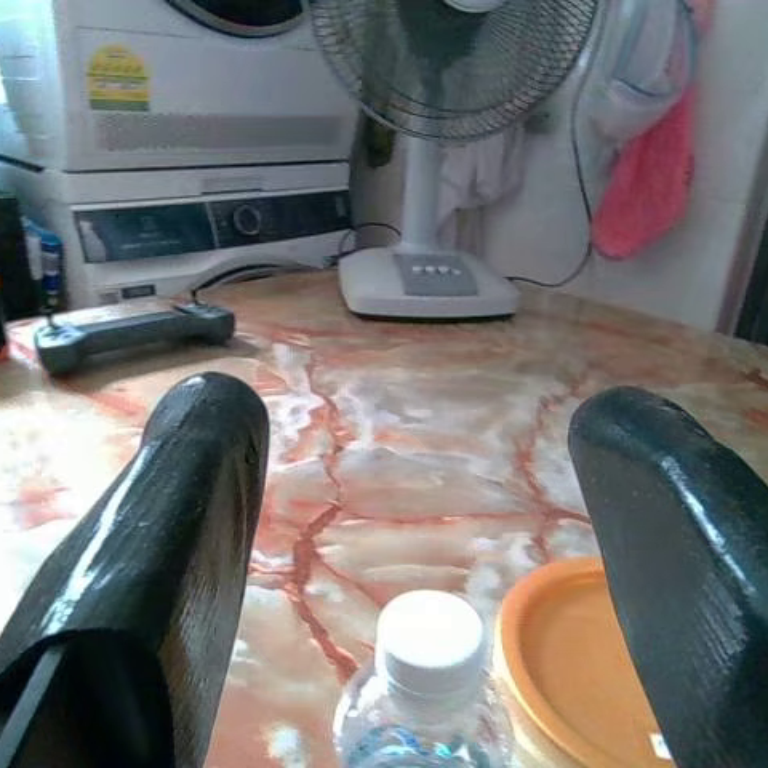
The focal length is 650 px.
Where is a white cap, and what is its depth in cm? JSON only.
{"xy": [429, 647], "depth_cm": 17.7}
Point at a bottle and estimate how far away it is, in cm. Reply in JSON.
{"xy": [423, 708], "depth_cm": 17.8}
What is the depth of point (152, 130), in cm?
103.0
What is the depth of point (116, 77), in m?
0.95
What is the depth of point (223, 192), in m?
1.16
